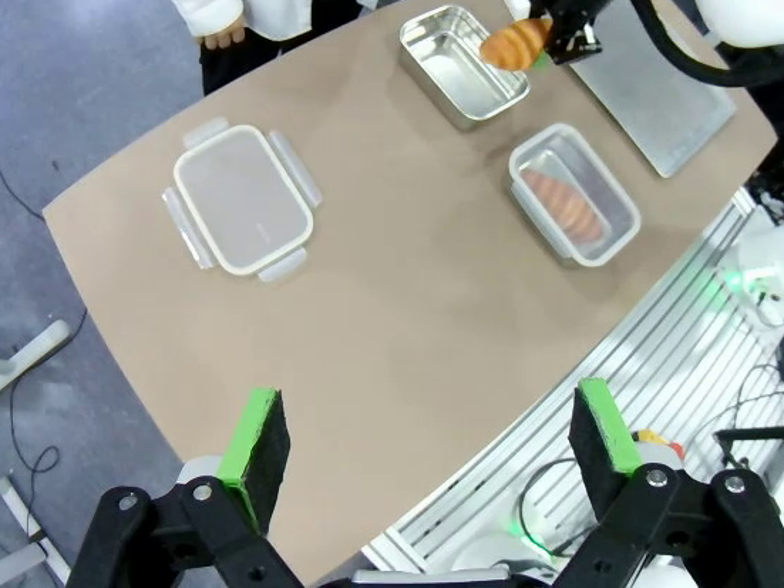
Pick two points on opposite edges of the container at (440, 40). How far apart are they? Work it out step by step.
Actual size ≈ 18.8 cm
Edge pixels: (418, 17), (500, 113)
Size in pixels = √((500 − 418)² + (113 − 17)²) = 126 px
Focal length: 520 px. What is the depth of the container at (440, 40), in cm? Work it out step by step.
Distance from the camera = focal length × actual size ÷ size in pixels = 520 × 18.8 ÷ 126 = 77.6 cm
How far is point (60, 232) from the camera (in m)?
0.56
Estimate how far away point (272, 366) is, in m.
0.58
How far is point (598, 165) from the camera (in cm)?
68.8
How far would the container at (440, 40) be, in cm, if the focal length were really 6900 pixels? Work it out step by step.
Distance from the camera = focal length × actual size ÷ size in pixels = 6900 × 18.8 ÷ 126 = 1029.5 cm
